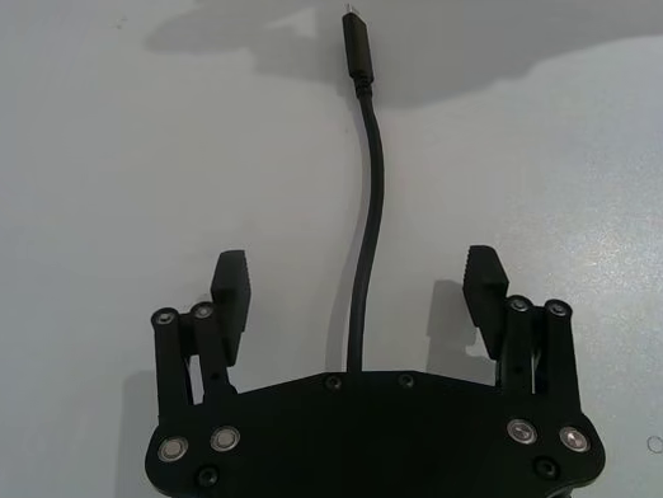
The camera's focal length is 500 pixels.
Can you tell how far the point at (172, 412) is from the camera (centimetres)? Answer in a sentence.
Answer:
The range from the camera to the point at (172, 412) is 12.6 cm.
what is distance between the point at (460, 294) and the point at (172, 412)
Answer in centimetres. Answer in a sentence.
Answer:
As the crow flies, the point at (460, 294) to the point at (172, 412) is 10.3 cm.
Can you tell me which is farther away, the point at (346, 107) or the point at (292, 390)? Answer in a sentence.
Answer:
Of the point at (346, 107) and the point at (292, 390), the more distant from the viewpoint is the point at (346, 107).
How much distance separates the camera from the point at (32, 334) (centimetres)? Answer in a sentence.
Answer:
The point at (32, 334) is at a depth of 20.2 cm.
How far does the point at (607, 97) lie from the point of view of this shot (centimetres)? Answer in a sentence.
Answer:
In camera coordinates, the point at (607, 97) has a depth of 19.8 cm.
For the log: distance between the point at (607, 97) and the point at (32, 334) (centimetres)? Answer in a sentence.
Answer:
Between the point at (607, 97) and the point at (32, 334), the distance is 25.2 cm.
